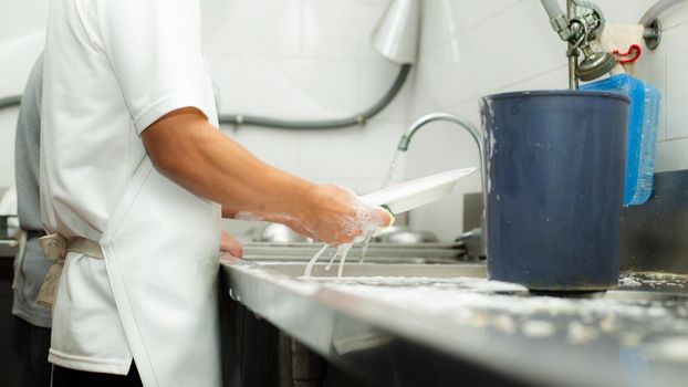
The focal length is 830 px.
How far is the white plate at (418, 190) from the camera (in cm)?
126.7
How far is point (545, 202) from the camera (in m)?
0.966
